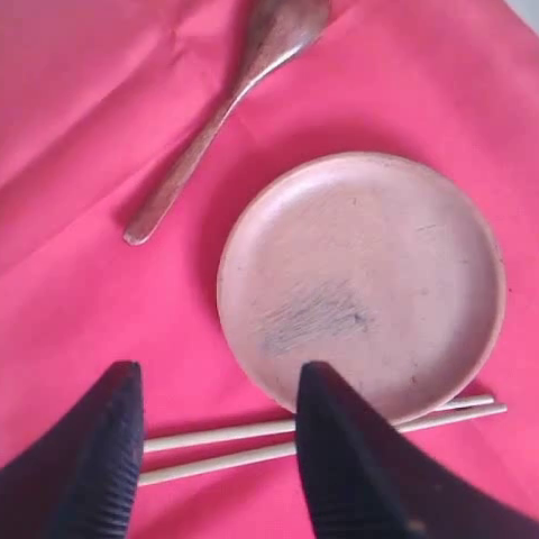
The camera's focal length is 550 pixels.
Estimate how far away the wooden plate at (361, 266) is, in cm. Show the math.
Physical span ≈ 14.8 cm
Edge pixels: (220, 267), (504, 302)
Span in pixels = √((504 - 220)² + (302 - 267)²) = 286 px
Depth = focal length · physical span / span in pixels = 550 · 14.8 / 286 = 28.5 cm
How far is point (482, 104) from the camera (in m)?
0.294
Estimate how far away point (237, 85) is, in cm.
30.6
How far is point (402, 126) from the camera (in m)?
0.301
